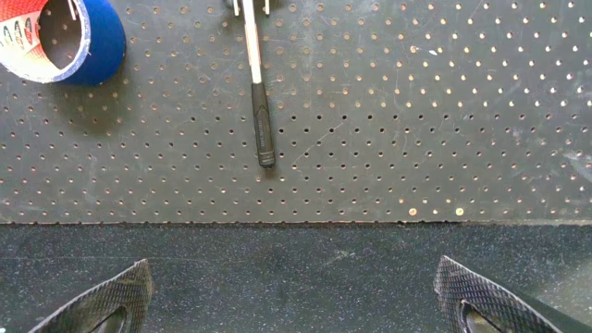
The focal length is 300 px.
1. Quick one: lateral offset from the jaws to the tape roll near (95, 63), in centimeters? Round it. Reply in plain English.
The side-to-side move that centers the gripper on the tape roll near (95, 63) is 18 cm left.
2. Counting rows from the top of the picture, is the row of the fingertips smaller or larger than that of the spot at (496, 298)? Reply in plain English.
The row number is smaller for the fingertips.
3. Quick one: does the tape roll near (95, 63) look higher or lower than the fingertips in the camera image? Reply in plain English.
The tape roll near (95, 63) is higher in the camera image.
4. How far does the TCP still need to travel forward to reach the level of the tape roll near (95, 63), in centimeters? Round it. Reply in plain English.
The forward offset of the tape roll near (95, 63) from the gripper's fingertips along the gripper's axis is 20 cm.
